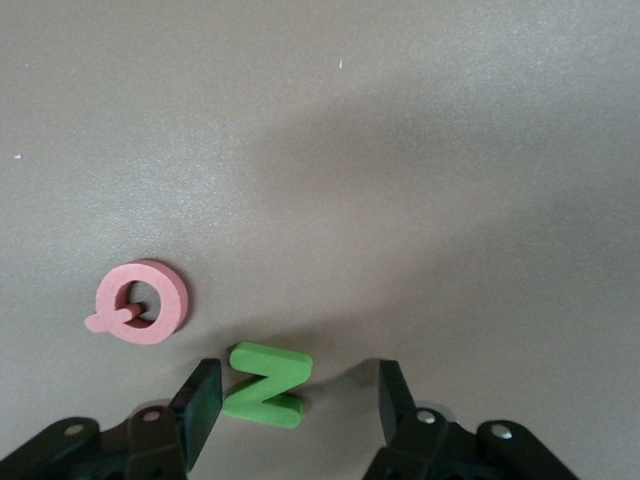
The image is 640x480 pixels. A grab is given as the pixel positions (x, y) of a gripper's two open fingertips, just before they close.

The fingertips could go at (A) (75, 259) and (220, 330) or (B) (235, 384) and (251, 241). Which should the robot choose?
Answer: A

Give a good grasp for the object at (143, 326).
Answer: [[101, 242], [187, 355]]

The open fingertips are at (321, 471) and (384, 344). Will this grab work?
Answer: No

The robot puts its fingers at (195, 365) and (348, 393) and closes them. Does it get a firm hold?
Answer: No

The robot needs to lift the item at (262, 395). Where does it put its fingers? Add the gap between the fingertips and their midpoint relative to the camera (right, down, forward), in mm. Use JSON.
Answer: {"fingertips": [[245, 442], [301, 311]], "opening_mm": 63, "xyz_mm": [-21, 55, 156]}

